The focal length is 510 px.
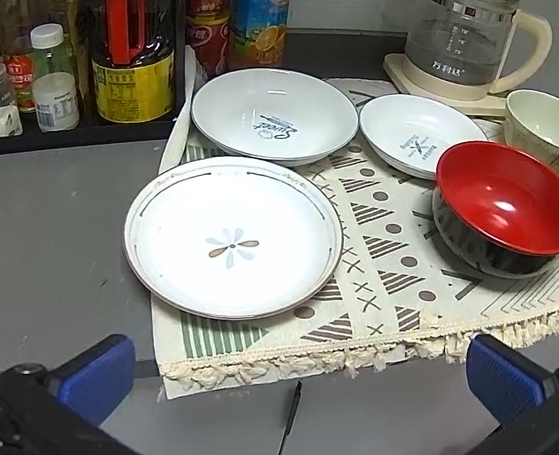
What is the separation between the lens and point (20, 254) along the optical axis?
46.0 cm

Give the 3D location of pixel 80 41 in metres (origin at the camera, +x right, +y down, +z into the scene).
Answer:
(-0.240, -0.220, 0.547)

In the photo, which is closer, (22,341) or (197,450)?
(22,341)

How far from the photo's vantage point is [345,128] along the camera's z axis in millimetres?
604

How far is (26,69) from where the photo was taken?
0.54 m

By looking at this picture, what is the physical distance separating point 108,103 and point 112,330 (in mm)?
281

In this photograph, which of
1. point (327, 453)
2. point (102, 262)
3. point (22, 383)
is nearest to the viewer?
point (22, 383)

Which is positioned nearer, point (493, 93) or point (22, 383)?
point (22, 383)

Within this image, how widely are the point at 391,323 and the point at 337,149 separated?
212 millimetres

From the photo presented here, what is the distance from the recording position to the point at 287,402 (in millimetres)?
545

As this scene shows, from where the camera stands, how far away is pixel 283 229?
500 millimetres

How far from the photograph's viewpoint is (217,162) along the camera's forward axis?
53.1cm

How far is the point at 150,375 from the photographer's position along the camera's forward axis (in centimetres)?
40.5

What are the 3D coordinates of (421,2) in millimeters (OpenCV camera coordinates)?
(201, -321, 656)

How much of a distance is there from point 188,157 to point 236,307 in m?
0.22

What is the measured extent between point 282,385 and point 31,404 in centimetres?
45.4

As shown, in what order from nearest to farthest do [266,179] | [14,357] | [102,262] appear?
[14,357]
[102,262]
[266,179]

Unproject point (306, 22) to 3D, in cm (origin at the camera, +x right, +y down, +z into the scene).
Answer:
(4.1, -32.6, 76.3)

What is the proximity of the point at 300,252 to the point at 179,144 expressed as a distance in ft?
0.62

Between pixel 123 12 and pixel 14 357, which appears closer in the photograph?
pixel 14 357

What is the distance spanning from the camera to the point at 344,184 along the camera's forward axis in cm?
57.0

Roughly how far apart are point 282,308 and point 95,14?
1.269 ft

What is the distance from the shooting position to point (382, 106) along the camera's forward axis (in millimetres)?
654
